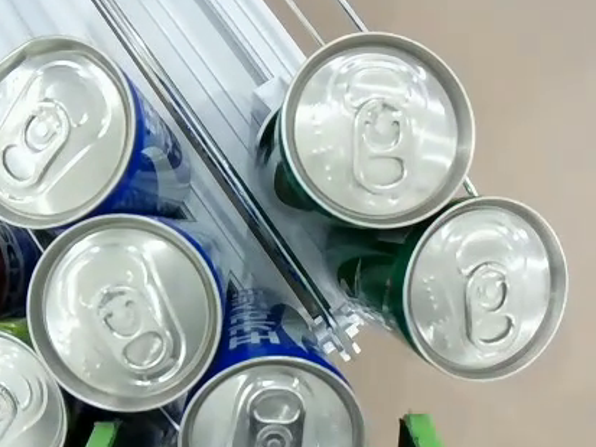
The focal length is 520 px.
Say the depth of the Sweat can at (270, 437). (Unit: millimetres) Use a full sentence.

In this image, the depth of the Sweat can at (270, 437) is roughly 129 mm.

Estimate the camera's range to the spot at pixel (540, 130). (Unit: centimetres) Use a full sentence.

The z-distance from the camera to the spot at pixel (540, 130) is 28.9 cm.

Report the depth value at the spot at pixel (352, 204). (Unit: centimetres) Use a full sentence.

Looking through the camera, the spot at pixel (352, 204) is about 13.4 cm away.

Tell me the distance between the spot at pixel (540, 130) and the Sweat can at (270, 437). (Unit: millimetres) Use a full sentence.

The distance separating the spot at pixel (540, 130) and the Sweat can at (270, 437) is roughly 249 mm.

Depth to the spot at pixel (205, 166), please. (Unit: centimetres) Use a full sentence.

In this image, the depth of the spot at pixel (205, 166) is roughly 26.3 cm.

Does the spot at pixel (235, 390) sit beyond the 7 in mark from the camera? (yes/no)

no

